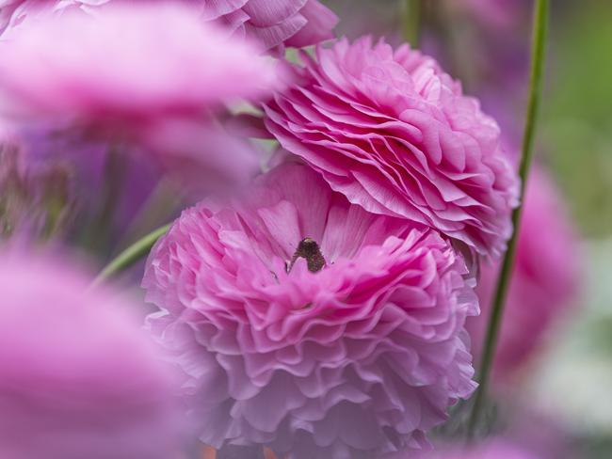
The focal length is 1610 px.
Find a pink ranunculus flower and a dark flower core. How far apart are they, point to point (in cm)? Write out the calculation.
Pink ranunculus flower: at (399, 140), depth ~ 42.4 cm
Dark flower core: at (309, 255), depth ~ 41.6 cm
Difference in the image plane ~ 3.8 cm
Depth difference = 42.4 - 41.6 = 0.8 cm
Total distance = sqrt(difference in the image plane**2 + depth difference**2) = sqrt(3.8**2 + 0.8**2) = 3.9 cm
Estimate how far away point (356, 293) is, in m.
0.397
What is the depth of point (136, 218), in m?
0.546
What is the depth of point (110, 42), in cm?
29.6
